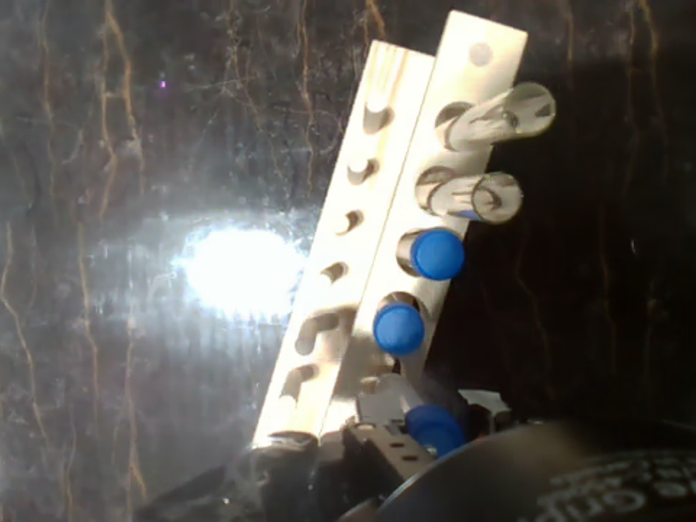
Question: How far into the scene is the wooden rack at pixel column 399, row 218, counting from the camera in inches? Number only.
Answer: 11.5

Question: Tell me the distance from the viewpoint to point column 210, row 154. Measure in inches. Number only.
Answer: 14.6

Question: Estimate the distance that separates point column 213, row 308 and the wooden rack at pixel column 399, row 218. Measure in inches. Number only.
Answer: 5.4

